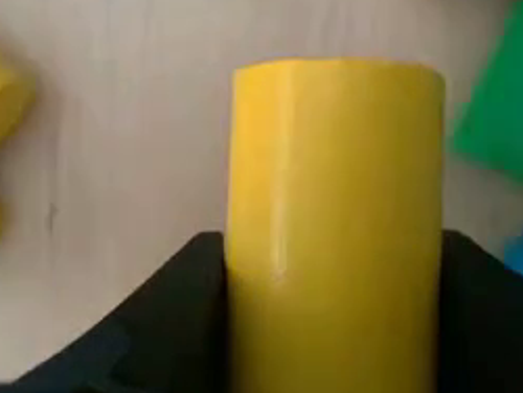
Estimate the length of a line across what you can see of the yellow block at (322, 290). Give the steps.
Physical span ≈ 2.6 cm
Opposite edges: (229, 288), (436, 293)
Apparent span = √((436 - 229)² + (293 - 288)²) = 207 px
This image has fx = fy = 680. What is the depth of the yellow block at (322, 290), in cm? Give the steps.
Distance = focal length · physical span / apparent span = 680 · 2.6 / 207 = 8.5 cm
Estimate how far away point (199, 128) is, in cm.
15.3
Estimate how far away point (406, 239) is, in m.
0.081
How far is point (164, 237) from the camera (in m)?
0.154
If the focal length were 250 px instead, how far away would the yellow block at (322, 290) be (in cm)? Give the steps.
Distance = focal length · physical span / apparent span = 250 · 2.6 / 207 = 3.1 cm
